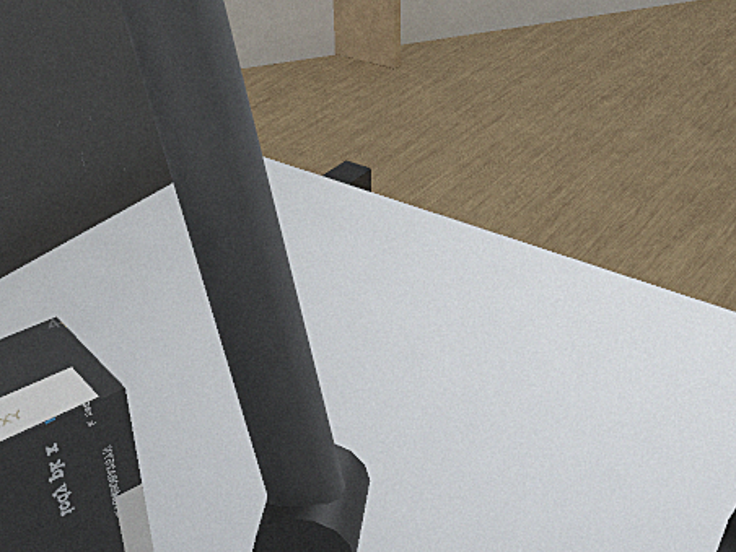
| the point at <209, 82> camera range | 16.5 inches |
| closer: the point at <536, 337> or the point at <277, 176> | The point at <536, 337> |
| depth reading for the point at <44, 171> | 40.2 inches |
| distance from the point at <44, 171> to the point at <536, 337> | 19.6 inches |
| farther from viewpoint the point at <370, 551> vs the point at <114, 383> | The point at <370, 551> |
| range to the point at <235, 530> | 27.8 inches |
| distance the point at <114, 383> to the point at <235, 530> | 13.5 inches |
